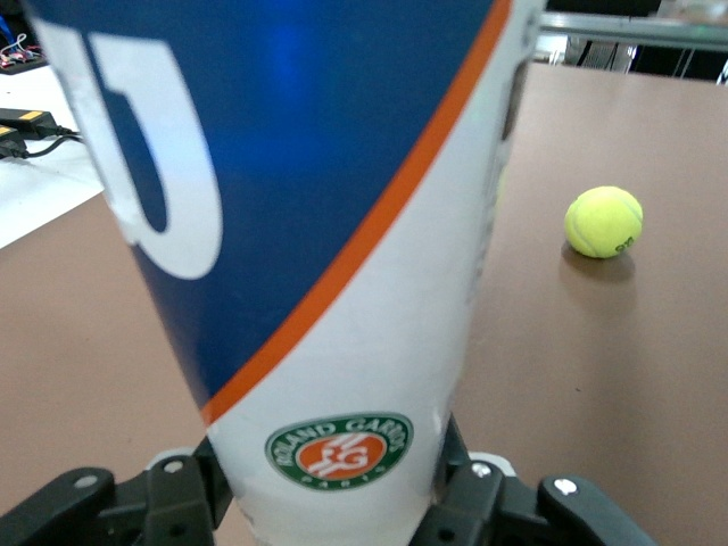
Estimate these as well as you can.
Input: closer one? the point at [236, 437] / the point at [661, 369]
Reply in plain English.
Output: The nearer one is the point at [236, 437].
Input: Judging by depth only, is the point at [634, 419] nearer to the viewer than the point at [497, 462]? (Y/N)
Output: N
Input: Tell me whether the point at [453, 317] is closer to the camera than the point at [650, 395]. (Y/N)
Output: Y
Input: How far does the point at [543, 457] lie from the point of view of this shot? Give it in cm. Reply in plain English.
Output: I'd estimate 29.0 cm.
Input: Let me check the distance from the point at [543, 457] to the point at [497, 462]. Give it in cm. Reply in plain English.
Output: Close to 17.8 cm.
